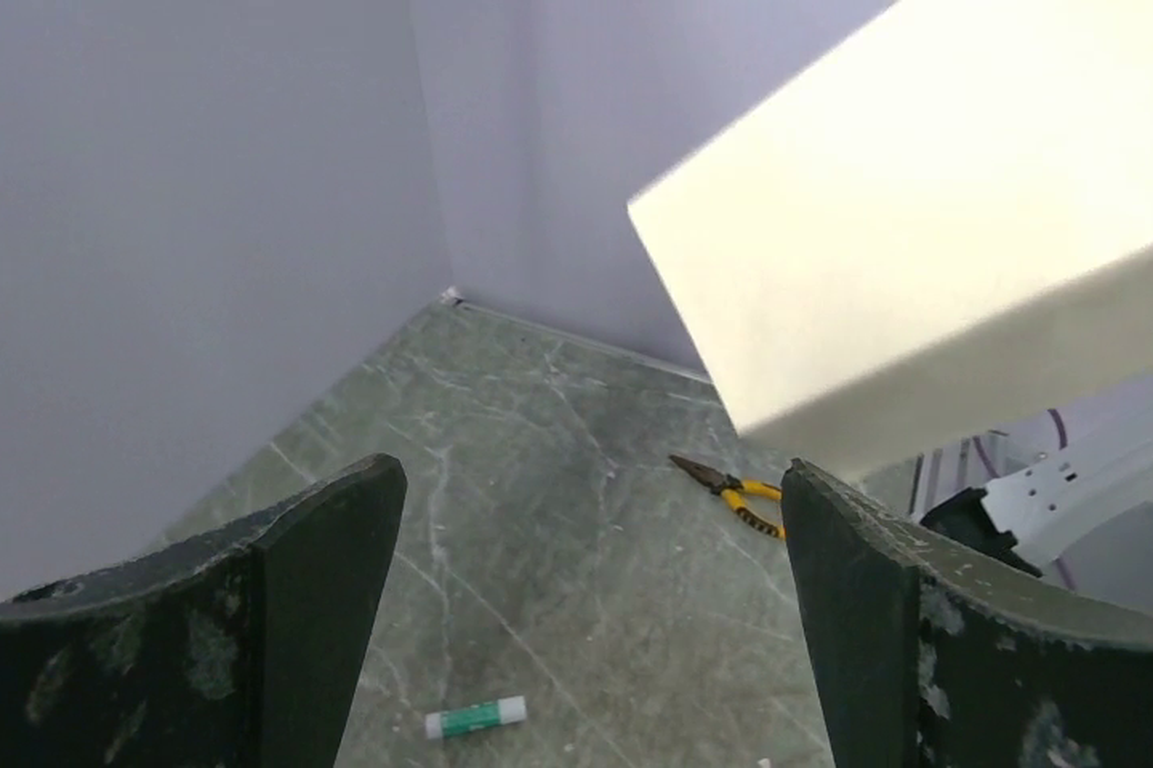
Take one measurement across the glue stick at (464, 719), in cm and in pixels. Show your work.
True size ≈ 8.3 cm
Edges: (426, 728), (525, 707)
Apparent size = √((525 − 426)² + (728 − 707)²) = 101 px
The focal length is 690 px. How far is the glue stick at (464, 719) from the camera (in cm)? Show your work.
Distance from the camera = focal length × true size ÷ apparent size = 690 × 8.3 ÷ 101 = 56.7 cm
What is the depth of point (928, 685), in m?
0.079
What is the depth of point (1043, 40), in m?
0.133
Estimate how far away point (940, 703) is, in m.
0.076
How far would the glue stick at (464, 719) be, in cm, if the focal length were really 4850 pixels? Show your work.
Distance from the camera = focal length × true size ÷ apparent size = 4850 × 8.3 ÷ 101 = 398.6 cm
